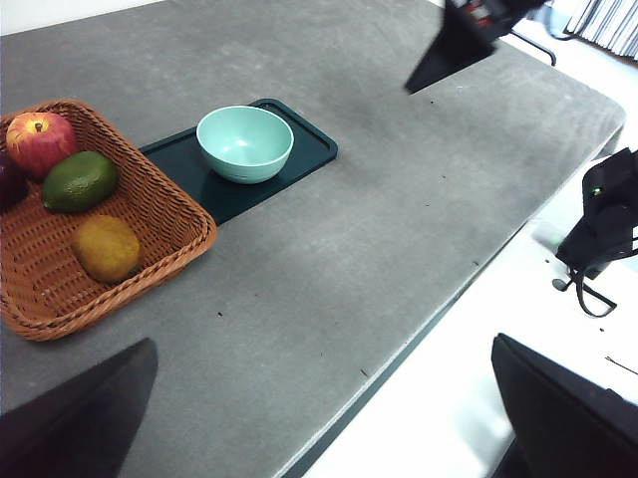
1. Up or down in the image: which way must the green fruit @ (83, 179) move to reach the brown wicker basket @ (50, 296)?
down
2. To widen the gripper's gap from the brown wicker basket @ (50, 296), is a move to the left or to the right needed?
right
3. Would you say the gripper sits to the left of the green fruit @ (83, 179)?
No.
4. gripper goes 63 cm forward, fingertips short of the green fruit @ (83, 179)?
No.
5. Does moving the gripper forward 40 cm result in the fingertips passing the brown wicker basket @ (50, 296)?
Yes.
